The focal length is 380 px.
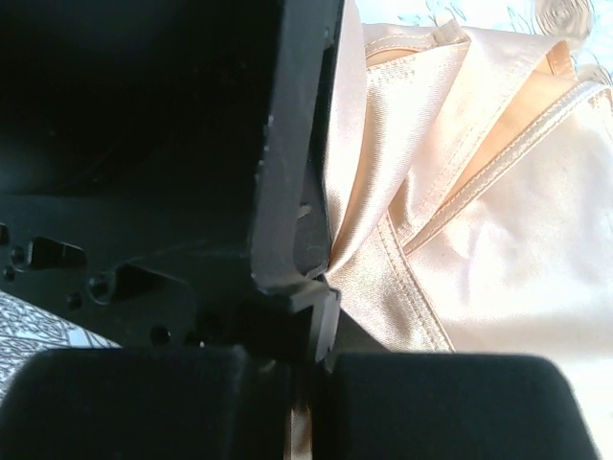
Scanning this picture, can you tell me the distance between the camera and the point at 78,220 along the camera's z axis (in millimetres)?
53

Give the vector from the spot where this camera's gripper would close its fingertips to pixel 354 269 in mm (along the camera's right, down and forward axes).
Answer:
(20, -5, -2)

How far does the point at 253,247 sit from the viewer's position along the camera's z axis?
0.042 metres

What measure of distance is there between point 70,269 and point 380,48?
0.126 m

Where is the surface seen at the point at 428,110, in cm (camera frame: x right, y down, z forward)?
(4.3, -4.4, 13.3)

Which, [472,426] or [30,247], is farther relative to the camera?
[30,247]

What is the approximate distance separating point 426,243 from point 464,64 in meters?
0.071

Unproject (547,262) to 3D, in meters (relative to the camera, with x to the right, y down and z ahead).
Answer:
(0.120, 0.014, 0.185)

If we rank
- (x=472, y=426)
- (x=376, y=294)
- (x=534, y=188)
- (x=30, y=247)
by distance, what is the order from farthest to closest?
1. (x=534, y=188)
2. (x=376, y=294)
3. (x=30, y=247)
4. (x=472, y=426)

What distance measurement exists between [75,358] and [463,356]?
0.035m

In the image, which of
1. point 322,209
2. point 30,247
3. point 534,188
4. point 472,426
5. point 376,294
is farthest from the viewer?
point 534,188

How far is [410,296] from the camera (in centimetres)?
14.6

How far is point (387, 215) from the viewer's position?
145 mm

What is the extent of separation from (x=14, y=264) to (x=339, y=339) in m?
0.062

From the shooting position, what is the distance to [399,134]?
0.134 m

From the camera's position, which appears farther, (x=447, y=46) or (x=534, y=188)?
(x=534, y=188)

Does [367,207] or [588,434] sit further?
[367,207]

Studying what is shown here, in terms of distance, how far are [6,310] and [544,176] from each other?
24.3 centimetres

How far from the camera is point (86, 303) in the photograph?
6.2cm

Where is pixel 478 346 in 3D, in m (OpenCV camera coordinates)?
(0.082, 0.054, 0.179)

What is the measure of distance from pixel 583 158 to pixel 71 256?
22.5 centimetres

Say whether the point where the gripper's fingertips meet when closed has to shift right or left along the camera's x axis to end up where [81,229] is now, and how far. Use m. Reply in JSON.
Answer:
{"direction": "left", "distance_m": 0.031}

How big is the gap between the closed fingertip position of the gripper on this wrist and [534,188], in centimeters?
12.7

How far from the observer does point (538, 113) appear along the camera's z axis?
145 millimetres

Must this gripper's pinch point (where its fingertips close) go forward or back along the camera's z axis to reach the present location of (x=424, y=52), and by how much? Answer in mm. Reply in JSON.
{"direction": "back", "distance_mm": 18}

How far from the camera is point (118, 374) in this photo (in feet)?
0.107

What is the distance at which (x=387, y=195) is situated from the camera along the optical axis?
0.138 meters
